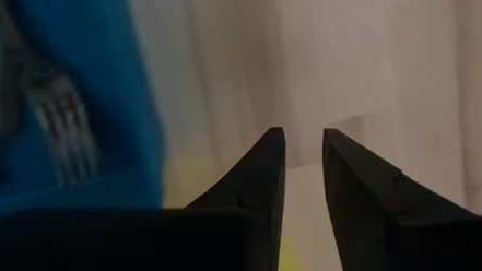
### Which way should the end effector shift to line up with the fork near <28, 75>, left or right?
left

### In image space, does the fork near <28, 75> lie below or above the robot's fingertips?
above

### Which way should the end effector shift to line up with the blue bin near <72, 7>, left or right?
left

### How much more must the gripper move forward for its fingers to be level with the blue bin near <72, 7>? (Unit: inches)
3.9 in

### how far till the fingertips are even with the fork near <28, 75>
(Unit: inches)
3.5 in

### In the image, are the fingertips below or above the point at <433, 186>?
above

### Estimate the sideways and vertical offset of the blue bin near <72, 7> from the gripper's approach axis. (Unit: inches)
left by 4.9 in; up by 1.2 in

